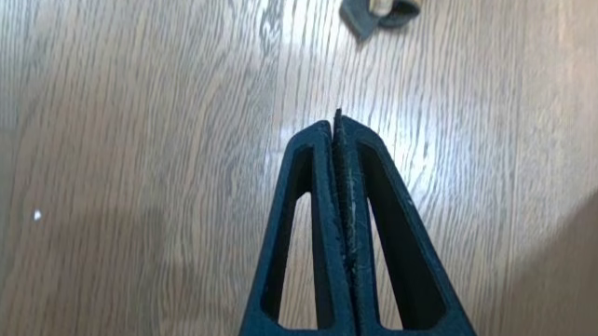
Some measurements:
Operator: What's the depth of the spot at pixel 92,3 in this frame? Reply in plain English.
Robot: The estimated depth of the spot at pixel 92,3 from the camera is 60.5 centimeters.
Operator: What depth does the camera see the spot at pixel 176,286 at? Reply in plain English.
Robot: In this image, the depth of the spot at pixel 176,286 is roughly 60.2 centimeters.
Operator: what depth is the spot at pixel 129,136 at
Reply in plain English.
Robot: In camera coordinates, the spot at pixel 129,136 has a depth of 60.3 centimeters.
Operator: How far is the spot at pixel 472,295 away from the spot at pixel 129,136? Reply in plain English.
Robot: A straight line from the spot at pixel 472,295 to the spot at pixel 129,136 would be 39.0 centimeters long.
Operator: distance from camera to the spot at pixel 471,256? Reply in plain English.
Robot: Looking through the camera, the spot at pixel 471,256 is about 62.9 centimeters away.
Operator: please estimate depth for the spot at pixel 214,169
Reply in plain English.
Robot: The z-distance from the camera to the spot at pixel 214,169 is 61.0 centimeters.
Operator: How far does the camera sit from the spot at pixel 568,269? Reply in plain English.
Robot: The distance between the lens and the spot at pixel 568,269 is 63.4 centimeters.
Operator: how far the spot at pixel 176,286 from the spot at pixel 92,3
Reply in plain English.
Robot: The straight-line distance between the spot at pixel 176,286 and the spot at pixel 92,3 is 30.3 centimeters.
